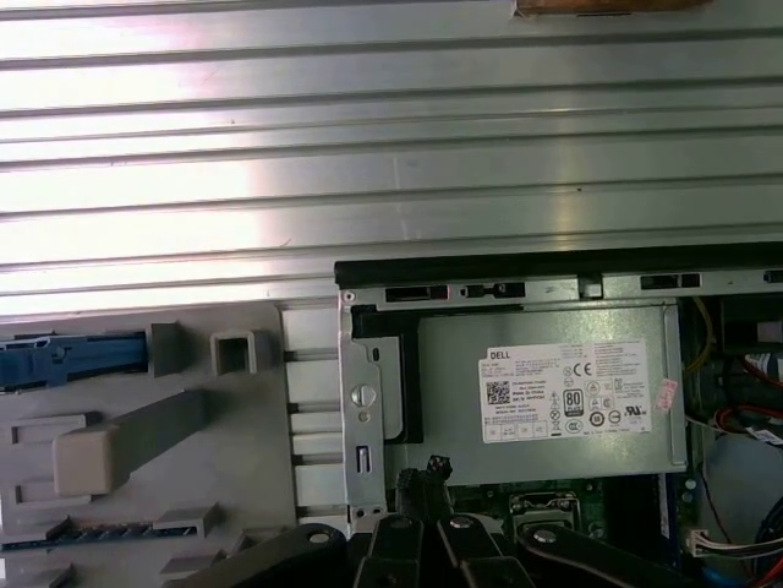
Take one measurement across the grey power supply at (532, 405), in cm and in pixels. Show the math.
True span ~ 7.4 cm
Opposite edges: (527, 313), (537, 479)
Apparent span = sqrt((537 - 527)**2 + (479 - 313)**2) = 166 px
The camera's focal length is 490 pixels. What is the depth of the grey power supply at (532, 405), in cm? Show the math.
Distance = focal length * true span / apparent span = 490 * 7.4 / 166 = 21.8 cm
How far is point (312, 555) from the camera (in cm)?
9.6
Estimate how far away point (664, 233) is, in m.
0.38
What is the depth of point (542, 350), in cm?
21.6
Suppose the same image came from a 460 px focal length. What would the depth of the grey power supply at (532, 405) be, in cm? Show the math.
Distance = focal length * true span / apparent span = 460 * 7.4 / 166 = 20.5 cm
